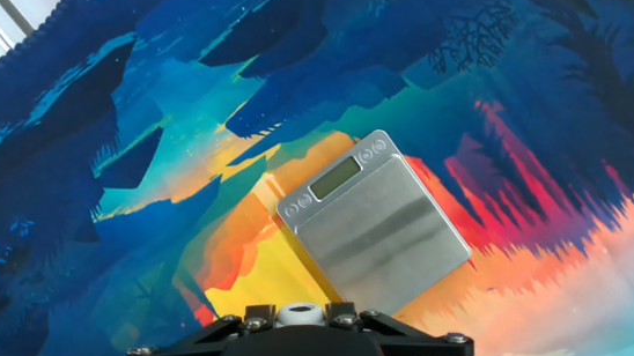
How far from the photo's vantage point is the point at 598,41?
0.439 meters

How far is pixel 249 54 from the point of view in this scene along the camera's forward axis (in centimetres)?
42.1

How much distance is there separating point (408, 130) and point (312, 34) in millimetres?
111

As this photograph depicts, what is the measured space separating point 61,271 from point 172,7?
0.232 metres

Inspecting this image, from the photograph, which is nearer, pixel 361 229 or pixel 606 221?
pixel 361 229

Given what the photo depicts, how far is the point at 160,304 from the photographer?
427 millimetres

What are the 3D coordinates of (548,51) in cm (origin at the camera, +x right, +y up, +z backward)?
(19.1, 10.4, -43.7)

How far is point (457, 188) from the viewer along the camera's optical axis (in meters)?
0.436

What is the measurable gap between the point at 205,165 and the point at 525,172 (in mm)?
265

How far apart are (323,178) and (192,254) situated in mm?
124

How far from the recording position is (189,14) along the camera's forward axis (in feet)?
1.368

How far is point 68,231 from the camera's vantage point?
422 mm

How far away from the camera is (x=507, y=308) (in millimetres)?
445

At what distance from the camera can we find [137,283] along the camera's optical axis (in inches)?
16.75

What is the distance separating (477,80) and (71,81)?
12.98 inches

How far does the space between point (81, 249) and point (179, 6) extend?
212mm

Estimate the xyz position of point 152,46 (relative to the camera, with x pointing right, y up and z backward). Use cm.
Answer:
(-13.2, 10.5, -41.7)

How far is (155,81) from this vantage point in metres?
0.418

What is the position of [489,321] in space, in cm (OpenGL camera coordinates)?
(14.6, -12.1, -44.5)
